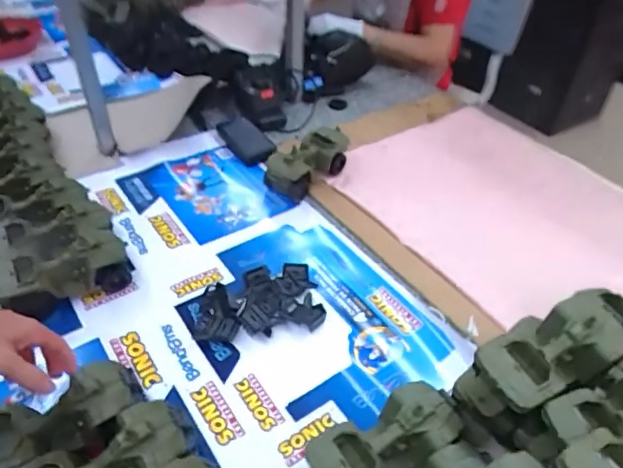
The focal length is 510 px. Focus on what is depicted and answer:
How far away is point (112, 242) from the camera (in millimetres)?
741

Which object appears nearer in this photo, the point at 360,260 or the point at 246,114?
the point at 360,260

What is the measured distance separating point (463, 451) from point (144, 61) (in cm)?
121.6

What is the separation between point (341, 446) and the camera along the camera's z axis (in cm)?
53.8

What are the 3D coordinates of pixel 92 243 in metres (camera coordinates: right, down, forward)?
(-0.309, 0.013, 0.717)

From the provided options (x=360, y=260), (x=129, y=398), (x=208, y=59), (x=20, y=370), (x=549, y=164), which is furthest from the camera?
(x=208, y=59)

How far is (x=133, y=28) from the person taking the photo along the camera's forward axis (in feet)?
4.634

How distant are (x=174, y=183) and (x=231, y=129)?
0.184 metres

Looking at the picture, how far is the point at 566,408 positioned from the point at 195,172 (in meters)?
0.736

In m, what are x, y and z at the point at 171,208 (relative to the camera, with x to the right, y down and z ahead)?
(-0.247, -0.045, 0.893)

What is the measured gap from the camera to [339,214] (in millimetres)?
898

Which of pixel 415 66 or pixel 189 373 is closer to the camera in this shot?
pixel 189 373

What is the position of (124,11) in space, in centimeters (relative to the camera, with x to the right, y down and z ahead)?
(-51.4, -60.9, 139.4)

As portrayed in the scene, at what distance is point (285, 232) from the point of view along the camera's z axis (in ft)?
2.847

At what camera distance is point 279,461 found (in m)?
0.580

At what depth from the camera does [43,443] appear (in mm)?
551

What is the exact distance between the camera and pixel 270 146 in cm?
100.5

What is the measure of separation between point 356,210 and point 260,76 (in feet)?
1.366

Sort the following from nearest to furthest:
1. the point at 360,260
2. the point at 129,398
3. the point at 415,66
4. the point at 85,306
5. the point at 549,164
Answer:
the point at 129,398 < the point at 85,306 < the point at 360,260 < the point at 549,164 < the point at 415,66

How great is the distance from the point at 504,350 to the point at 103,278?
538 mm

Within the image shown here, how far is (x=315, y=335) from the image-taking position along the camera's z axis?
0.706 m

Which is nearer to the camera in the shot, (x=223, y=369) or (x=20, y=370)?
(x=20, y=370)

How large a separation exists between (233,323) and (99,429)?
211mm
